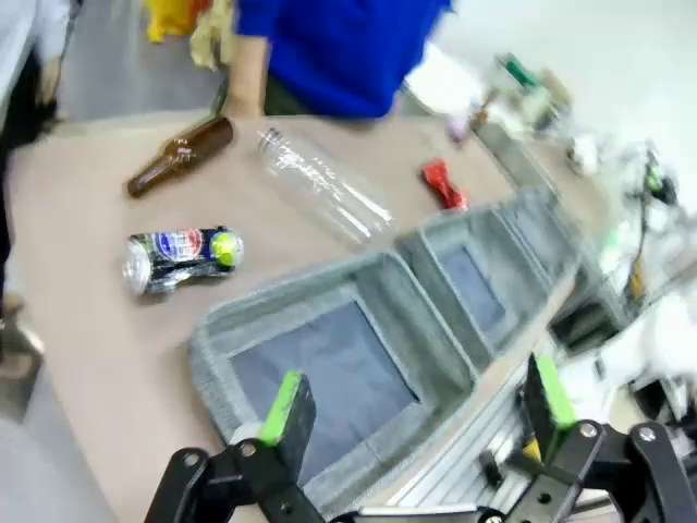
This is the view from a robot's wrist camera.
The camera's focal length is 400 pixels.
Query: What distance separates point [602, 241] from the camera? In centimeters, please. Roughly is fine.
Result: 207 centimetres.
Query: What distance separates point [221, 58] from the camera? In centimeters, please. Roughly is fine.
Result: 198 centimetres.
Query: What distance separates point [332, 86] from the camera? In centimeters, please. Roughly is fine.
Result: 71 centimetres.
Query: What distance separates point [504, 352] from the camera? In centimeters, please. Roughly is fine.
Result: 52 centimetres.
